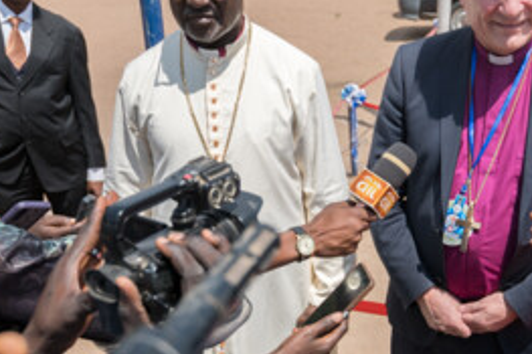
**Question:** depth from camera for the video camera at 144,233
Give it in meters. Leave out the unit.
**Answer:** 1.22

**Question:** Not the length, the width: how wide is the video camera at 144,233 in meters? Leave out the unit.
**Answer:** 0.15

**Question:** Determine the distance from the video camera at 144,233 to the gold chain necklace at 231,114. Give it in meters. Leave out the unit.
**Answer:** 0.90

